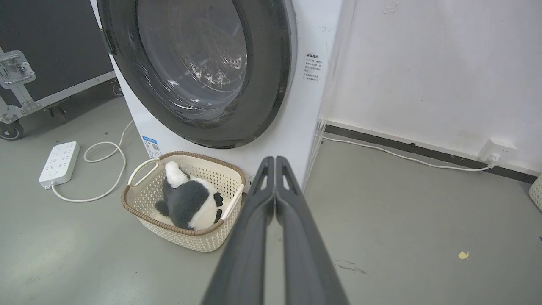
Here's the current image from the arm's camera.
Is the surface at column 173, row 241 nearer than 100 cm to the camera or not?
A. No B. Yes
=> B.
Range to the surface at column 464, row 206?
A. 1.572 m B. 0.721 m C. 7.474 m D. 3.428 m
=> B.
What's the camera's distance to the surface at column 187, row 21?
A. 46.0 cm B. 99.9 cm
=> A.
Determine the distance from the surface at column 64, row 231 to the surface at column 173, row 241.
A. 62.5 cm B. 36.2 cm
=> B.
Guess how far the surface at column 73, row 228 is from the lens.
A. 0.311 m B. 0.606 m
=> B.
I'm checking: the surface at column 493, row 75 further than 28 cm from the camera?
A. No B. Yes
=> B.
